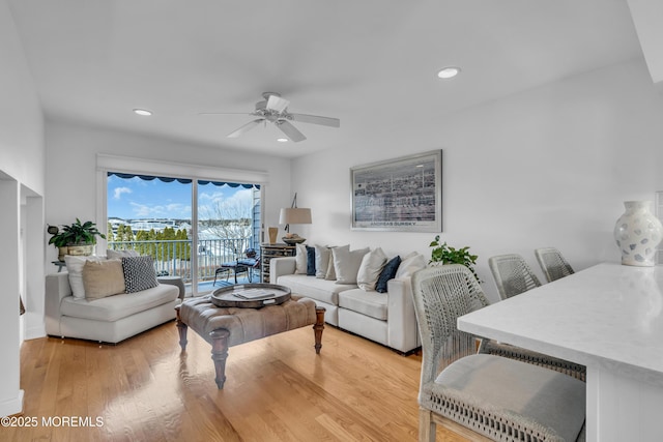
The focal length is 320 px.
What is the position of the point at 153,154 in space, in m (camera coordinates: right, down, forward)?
(-2.50, -0.93, 4.53)

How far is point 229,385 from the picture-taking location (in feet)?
7.57

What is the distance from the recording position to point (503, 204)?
10.2 feet

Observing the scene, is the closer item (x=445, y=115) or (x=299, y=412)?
(x=299, y=412)

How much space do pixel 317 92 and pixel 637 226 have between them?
101 inches

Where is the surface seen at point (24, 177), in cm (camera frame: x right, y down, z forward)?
(-224, -32, 235)

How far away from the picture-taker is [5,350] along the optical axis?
196 centimetres

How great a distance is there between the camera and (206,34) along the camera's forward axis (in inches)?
81.0

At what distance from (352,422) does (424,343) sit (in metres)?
1.06

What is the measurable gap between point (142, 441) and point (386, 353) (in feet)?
6.25

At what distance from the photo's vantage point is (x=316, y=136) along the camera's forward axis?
443 cm

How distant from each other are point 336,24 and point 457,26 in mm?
740

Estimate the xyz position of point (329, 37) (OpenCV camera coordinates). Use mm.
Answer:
(-10, -1183, 2080)

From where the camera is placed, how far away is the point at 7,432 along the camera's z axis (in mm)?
1807

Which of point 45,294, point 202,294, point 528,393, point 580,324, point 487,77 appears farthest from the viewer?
point 202,294

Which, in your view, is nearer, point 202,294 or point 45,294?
point 45,294

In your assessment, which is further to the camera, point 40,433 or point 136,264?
point 136,264

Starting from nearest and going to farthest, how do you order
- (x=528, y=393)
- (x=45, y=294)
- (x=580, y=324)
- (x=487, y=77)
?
(x=580, y=324) < (x=528, y=393) < (x=487, y=77) < (x=45, y=294)

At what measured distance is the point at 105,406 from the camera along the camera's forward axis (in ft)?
6.73

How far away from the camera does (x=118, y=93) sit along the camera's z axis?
2.96 m

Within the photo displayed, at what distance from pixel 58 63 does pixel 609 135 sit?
4.23m

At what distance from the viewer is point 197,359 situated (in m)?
2.75

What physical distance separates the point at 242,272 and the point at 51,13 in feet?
15.6
